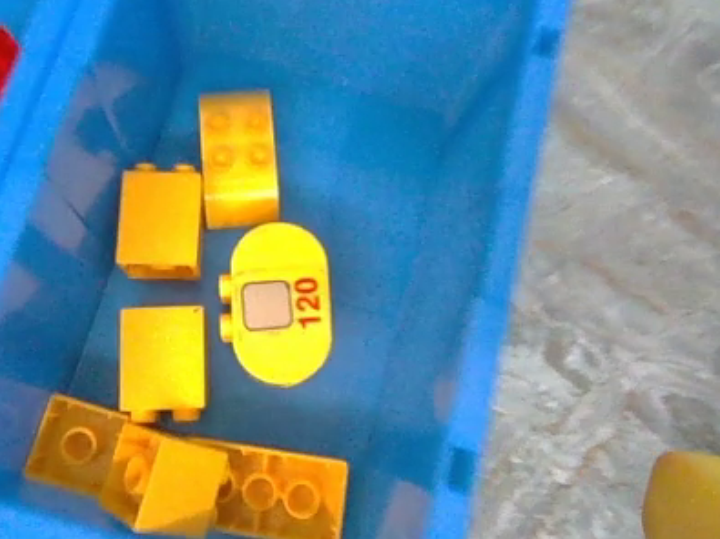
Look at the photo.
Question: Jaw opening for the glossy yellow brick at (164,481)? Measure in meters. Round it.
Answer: 0.04 m

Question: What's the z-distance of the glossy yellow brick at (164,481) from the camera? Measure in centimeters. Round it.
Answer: 24 cm

